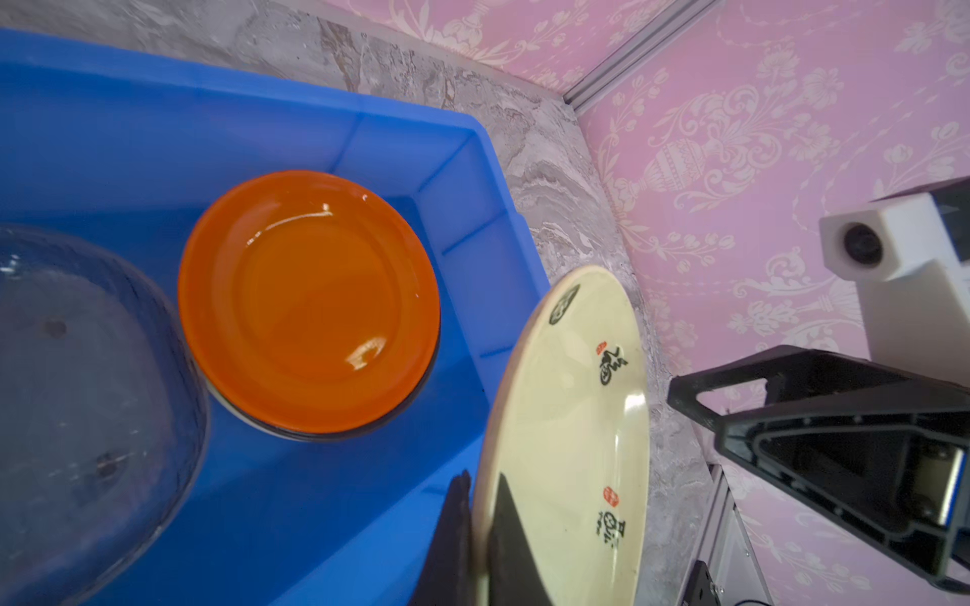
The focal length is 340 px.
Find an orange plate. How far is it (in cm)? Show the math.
Pixel: (311, 306)
Edge pixels: (197, 360), (422, 247)
Size in the image = √((422 - 197)² + (360 - 247)²) = 252 px
True size ≈ 14.7 cm
Depth = focal length · true size / size in the image = 340 · 14.7 / 252 = 19.8 cm
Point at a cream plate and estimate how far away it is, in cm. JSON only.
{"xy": [567, 436], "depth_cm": 14.8}
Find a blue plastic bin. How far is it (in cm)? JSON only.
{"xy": [133, 135], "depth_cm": 14.7}
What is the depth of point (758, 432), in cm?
14.4
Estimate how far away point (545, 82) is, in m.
0.62
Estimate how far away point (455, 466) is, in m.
0.27
